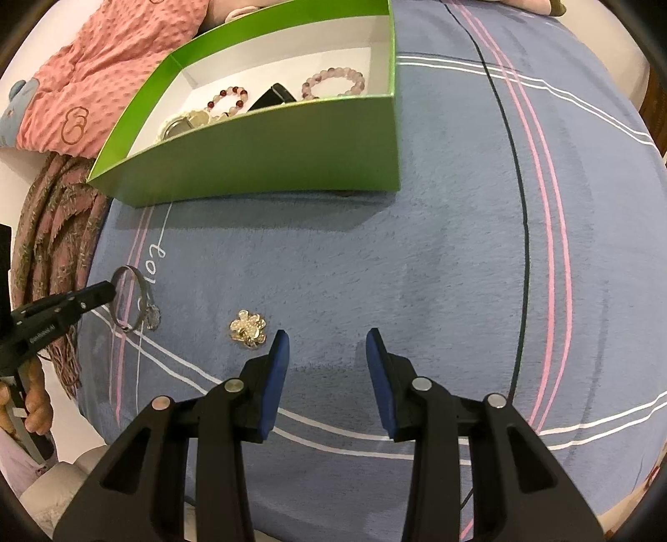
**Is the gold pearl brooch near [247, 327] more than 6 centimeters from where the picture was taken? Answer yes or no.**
Yes.

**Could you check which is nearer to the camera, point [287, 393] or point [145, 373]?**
Point [287, 393].

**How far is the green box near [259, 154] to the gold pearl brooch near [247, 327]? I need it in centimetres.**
~9.9 centimeters.

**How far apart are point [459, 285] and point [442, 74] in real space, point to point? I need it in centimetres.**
~19.1 centimeters.

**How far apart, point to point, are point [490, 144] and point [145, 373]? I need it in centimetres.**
~33.5 centimeters.

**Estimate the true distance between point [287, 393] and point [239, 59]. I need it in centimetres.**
~34.2 centimeters.

